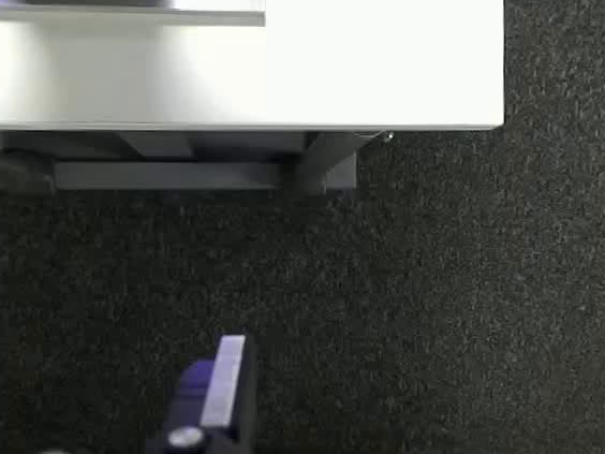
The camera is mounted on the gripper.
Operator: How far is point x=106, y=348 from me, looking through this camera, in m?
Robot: 1.419 meters
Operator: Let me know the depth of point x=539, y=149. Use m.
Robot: 1.306 meters
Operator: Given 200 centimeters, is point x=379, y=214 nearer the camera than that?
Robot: yes
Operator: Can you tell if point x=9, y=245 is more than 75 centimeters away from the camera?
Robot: yes
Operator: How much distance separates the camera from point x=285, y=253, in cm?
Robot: 135.9 centimeters
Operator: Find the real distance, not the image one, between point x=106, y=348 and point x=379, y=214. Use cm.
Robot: 54.7 centimeters
